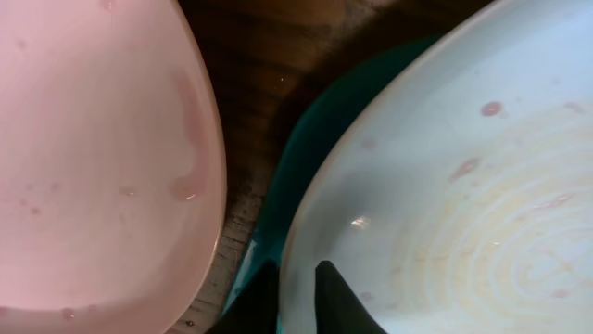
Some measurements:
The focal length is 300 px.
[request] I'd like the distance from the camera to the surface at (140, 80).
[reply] About 100mm
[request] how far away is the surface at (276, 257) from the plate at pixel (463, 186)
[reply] About 68mm
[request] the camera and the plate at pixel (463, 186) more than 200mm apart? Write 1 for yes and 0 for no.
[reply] 0
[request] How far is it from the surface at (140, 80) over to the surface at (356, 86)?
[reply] About 71mm
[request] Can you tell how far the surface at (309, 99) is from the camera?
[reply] About 101mm
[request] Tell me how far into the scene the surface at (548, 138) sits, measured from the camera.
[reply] About 88mm
